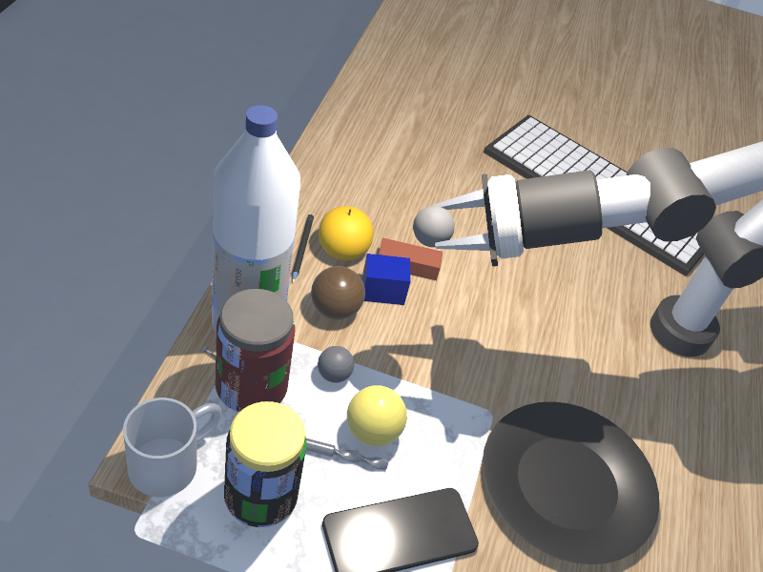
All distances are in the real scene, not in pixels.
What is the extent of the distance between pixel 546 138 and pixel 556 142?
16 mm

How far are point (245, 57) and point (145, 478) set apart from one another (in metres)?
2.213

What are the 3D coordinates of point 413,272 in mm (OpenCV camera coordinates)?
(42, -18, 1142)

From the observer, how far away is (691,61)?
5.381 ft

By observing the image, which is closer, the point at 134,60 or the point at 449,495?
the point at 449,495

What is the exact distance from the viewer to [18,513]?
1694 mm

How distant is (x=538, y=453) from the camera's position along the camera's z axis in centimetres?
98.4

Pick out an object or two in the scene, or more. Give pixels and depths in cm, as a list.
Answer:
- block [386,278]: 107.1 cm
- plate [570,482]: 96.4 cm

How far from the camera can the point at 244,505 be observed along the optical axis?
84.2cm

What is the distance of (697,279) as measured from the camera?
1066 mm

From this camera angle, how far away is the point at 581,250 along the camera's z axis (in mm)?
1233

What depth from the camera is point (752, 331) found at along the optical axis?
3.860 ft

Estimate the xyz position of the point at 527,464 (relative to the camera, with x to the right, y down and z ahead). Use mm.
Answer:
(165, 202, 971)

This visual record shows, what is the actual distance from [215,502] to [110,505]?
3.127 feet

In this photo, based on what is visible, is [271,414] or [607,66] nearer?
[271,414]

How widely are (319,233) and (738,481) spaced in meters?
0.591

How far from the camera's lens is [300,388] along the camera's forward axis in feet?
3.272

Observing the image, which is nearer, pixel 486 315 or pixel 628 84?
pixel 486 315
